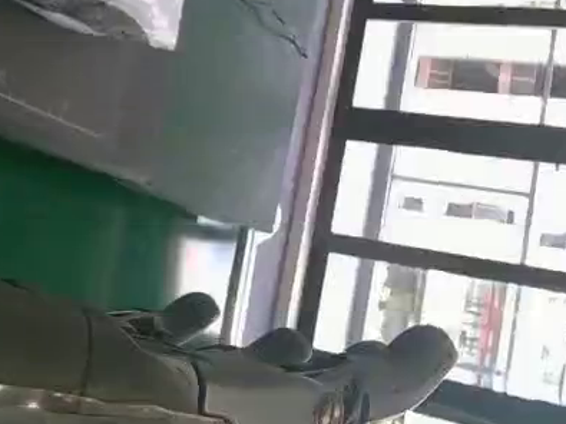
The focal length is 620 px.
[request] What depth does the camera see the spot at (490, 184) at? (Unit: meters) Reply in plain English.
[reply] Close to 2.83 m.
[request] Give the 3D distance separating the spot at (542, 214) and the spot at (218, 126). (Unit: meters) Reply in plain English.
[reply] I get 2.45 m.
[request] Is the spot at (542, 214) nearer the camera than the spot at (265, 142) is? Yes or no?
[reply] No
